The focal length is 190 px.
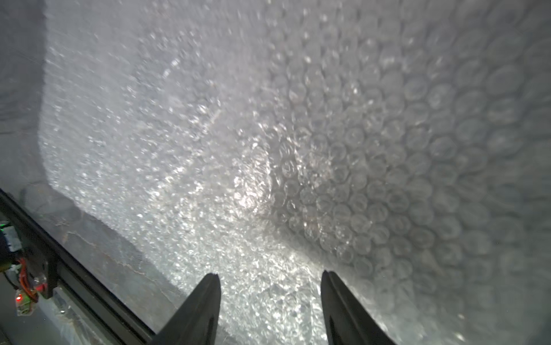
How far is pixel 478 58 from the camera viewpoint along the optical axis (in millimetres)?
80

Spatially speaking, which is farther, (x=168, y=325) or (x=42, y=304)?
(x=42, y=304)

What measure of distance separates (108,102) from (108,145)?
37mm

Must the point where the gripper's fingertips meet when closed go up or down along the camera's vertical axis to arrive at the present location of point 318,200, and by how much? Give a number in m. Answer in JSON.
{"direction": "up", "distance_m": 0.035}

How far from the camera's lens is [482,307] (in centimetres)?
9.1

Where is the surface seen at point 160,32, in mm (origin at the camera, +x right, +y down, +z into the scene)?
(-81, -96, 142)

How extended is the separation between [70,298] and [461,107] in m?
0.437

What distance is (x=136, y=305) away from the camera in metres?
0.204

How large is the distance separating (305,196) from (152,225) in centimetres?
14.4

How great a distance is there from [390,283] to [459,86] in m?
0.095

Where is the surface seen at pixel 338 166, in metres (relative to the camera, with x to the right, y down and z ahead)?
(0.038, -0.003, 0.107)

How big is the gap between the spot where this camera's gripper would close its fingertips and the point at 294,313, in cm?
5.5

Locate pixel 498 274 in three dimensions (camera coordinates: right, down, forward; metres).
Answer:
(0.104, 0.044, 0.088)

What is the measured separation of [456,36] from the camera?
0.082m

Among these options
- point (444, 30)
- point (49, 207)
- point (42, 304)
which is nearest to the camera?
point (444, 30)

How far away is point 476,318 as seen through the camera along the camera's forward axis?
0.304 ft

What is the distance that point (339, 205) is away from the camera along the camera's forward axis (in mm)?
110

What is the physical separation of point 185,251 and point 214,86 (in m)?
0.125

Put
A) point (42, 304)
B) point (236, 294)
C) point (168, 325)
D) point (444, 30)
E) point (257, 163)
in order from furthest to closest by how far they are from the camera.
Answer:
point (42, 304) > point (236, 294) > point (257, 163) > point (444, 30) > point (168, 325)

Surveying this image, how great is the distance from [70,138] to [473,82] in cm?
33.0

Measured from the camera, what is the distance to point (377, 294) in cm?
10.8

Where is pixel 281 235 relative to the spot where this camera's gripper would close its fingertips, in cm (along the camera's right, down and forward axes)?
(0.6, -1.1, 3.2)

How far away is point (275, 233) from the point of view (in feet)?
0.422

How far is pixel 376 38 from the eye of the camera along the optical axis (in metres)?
0.092

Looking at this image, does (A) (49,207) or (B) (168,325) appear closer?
(B) (168,325)

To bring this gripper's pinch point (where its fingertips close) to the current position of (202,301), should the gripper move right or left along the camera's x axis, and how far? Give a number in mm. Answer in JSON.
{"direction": "left", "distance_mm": 27}
